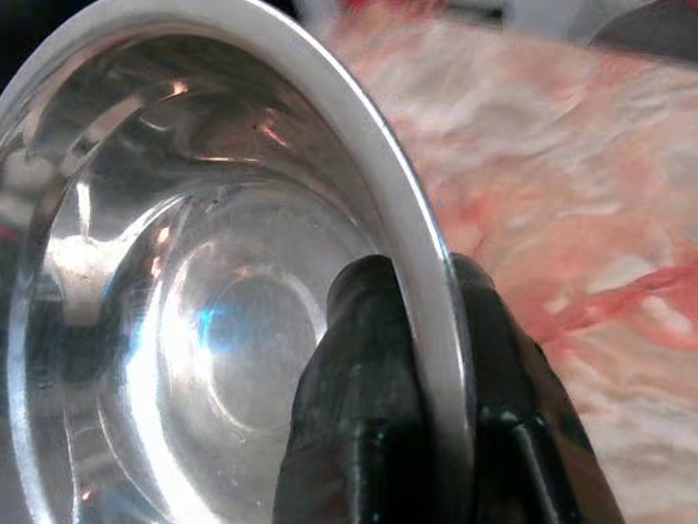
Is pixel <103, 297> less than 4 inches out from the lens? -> No.
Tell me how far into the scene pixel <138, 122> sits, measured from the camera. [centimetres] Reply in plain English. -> The depth of pixel <138, 122> is 11.7 centimetres.
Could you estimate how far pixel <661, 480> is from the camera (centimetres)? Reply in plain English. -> Seen from the camera, pixel <661, 480> lies at a depth of 19.4 centimetres.
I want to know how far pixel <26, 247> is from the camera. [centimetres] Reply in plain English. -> From the viewpoint of this photo, pixel <26, 247> is 13.0 centimetres away.
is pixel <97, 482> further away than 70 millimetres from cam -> Yes.
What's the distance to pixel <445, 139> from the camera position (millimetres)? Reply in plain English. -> In this image, the depth of pixel <445, 139> is roughly 399 millimetres.
